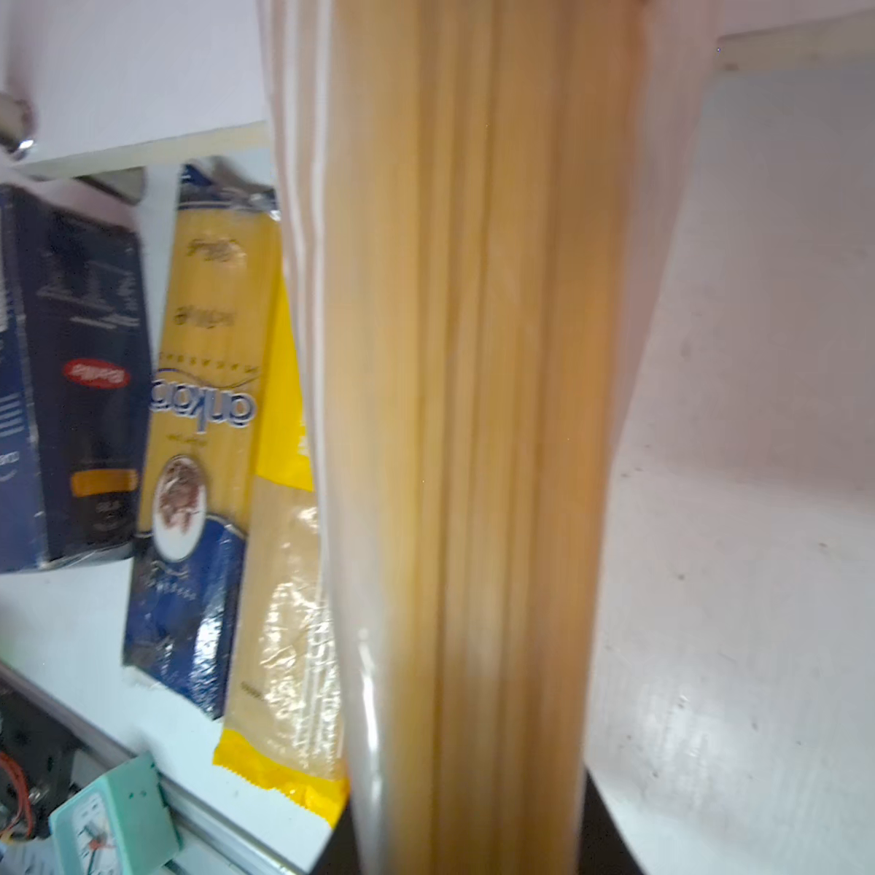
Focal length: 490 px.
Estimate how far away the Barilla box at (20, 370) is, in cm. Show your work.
True size ≈ 19.7 cm
Opposite edges: (6, 185), (36, 569)
Apparent size = √((36 − 6)² + (569 − 185)²) = 385 px
Depth = focal length × true size / apparent size = 490 × 19.7 / 385 = 25.1 cm
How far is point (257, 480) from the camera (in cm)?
26.3
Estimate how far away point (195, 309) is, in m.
0.285
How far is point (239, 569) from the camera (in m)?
0.269
